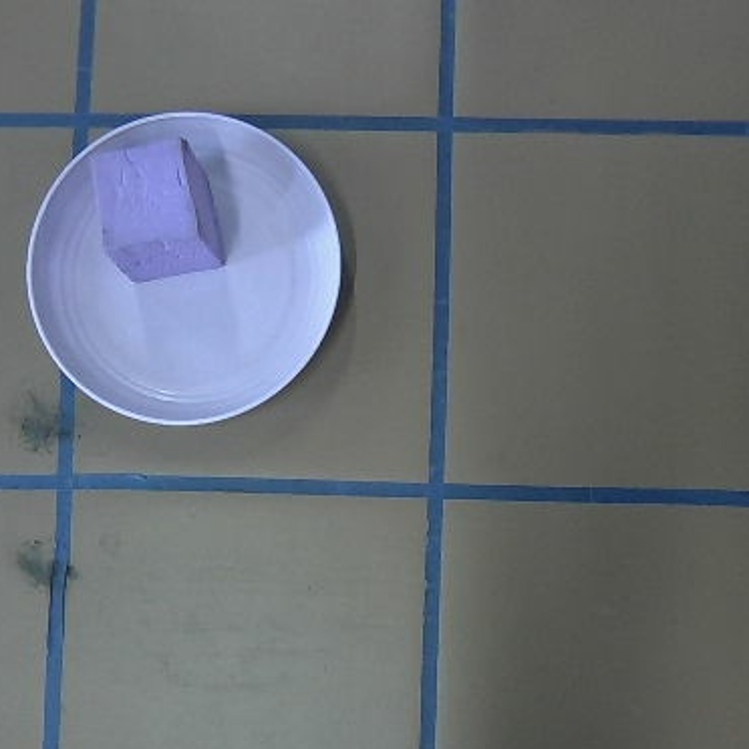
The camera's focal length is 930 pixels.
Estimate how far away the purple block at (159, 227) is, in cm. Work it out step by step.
True size ≈ 7.9 cm
Endpoints: (143, 145), (169, 275)
Size in the image = sqrt((169 - 143)^2 + (275 - 145)^2) = 133 px
Depth = focal length * true size / size in the image = 930 * 7.9 / 133 = 55.2 cm
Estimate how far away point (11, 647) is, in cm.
60.1
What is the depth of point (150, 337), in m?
0.60
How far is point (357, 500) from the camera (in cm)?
59.6
